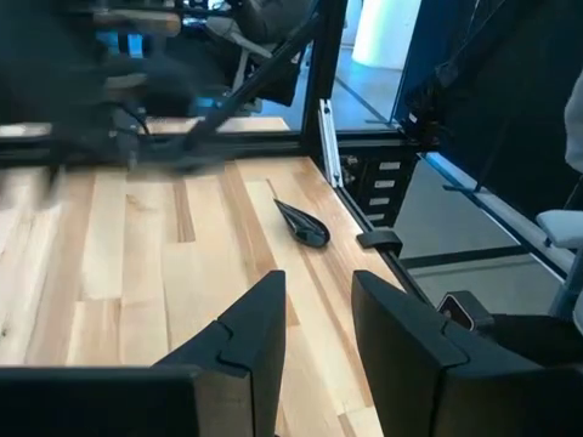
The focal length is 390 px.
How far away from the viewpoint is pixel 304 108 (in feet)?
2.270

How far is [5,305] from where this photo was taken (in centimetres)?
38.4

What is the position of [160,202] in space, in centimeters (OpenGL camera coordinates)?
(-18.7, 2.3, -56.0)

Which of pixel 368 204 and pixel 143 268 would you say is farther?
pixel 368 204

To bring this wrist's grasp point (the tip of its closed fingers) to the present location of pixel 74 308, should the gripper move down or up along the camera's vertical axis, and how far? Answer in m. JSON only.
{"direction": "down", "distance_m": 0.072}

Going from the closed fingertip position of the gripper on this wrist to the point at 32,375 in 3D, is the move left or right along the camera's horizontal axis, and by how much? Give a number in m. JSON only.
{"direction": "left", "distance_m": 0.032}

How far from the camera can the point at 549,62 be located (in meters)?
1.915

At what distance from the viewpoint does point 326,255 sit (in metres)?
0.507

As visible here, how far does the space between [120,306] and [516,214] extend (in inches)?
90.61

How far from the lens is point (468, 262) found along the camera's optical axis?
1.874m

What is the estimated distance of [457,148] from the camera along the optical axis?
2543mm

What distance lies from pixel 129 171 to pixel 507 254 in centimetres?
191.4

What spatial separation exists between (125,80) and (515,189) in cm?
238.6

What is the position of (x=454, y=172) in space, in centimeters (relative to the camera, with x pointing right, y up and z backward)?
(105.9, 29.5, -256.7)

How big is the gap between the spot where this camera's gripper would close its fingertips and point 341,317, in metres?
0.330

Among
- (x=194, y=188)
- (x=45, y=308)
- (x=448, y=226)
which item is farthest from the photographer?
(x=448, y=226)

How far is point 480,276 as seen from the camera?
1.801m

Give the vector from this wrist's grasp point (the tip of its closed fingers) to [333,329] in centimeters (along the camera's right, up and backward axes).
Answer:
(3.5, -9.6, -30.2)

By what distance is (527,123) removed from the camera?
2.068m

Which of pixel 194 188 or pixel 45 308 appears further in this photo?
pixel 194 188

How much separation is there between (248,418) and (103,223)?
0.509 m

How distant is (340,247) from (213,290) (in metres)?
0.182

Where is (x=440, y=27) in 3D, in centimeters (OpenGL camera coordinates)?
(95.6, 123.1, -254.0)

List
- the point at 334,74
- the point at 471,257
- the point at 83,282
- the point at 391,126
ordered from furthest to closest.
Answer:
1. the point at 471,257
2. the point at 391,126
3. the point at 334,74
4. the point at 83,282

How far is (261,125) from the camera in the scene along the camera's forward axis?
79.4cm

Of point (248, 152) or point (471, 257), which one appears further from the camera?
point (471, 257)

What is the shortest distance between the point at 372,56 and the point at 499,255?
238.7 cm
